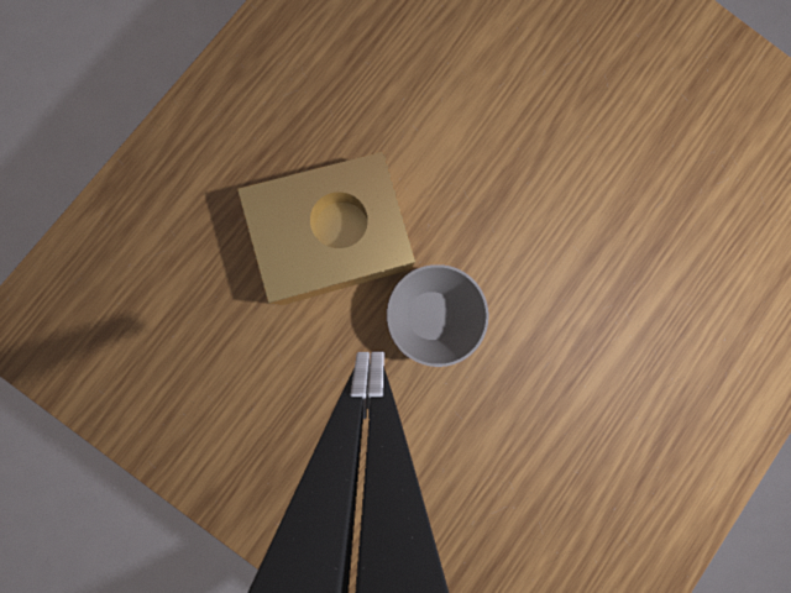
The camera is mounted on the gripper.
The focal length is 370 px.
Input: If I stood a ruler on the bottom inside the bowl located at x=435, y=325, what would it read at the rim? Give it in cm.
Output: Around 4.1 centimetres
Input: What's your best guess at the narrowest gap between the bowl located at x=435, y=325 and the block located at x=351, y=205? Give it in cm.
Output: Around 0.6 centimetres
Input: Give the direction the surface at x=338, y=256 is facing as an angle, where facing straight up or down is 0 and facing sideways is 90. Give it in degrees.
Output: Around 0°
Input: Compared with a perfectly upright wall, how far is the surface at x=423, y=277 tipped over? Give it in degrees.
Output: Around 25°
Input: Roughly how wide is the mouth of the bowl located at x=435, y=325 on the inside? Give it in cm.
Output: Around 9.0 centimetres
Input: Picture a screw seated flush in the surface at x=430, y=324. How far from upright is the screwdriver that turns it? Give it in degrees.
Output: Around 0°
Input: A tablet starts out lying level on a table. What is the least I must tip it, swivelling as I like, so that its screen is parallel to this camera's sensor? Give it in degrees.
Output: Around 5°
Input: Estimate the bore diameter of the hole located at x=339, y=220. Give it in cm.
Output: Around 5.3 centimetres
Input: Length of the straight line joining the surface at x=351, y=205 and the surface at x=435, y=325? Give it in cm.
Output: Around 14.9 centimetres
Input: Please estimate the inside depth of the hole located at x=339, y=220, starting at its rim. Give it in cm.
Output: Around 3.0 centimetres
